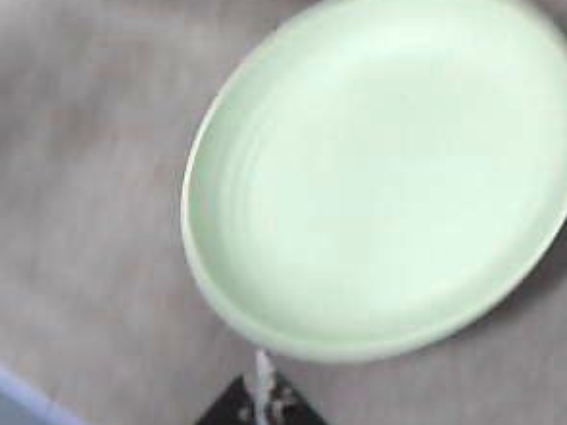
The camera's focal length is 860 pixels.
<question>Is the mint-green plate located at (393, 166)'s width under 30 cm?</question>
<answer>yes</answer>
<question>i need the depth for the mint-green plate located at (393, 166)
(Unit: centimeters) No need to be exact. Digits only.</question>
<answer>42</answer>
